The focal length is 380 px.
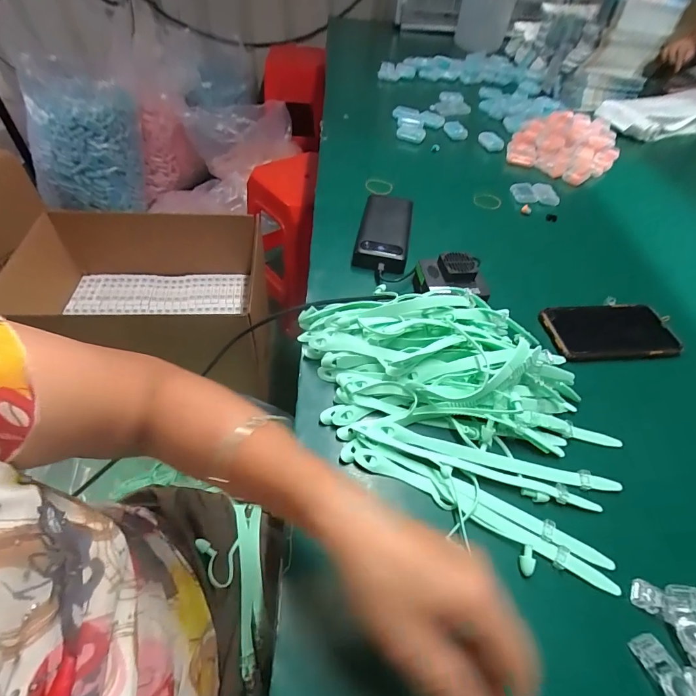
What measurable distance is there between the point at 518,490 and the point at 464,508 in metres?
0.057

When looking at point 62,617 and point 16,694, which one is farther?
point 62,617

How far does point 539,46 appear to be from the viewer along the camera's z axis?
3.399 feet

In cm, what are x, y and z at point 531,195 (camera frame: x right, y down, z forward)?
(31.3, -26.0, 65.0)

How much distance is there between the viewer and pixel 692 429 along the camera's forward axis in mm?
499

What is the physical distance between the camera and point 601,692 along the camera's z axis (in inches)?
10.77

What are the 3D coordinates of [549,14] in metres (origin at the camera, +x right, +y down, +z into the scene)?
(0.506, -0.837, 0.961)

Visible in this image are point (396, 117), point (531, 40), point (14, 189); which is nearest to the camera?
point (396, 117)

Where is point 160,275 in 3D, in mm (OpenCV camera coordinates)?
(-545, -209, 1092)

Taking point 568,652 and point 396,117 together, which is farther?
point 396,117

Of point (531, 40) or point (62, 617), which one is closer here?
point (62, 617)

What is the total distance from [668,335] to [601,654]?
369 millimetres

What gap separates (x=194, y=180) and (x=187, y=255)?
102.8 cm

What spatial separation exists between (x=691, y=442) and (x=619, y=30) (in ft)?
3.000

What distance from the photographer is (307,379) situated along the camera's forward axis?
1.317 ft

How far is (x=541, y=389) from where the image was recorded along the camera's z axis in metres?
0.395

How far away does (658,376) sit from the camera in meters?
0.506

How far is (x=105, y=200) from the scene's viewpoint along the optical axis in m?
1.637

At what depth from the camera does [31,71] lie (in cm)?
147.6

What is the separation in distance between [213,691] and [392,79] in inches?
47.69

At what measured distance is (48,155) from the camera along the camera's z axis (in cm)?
154.4

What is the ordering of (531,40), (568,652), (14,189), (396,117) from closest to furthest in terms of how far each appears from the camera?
(568,652), (396,117), (531,40), (14,189)

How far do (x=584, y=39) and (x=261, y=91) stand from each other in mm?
1422
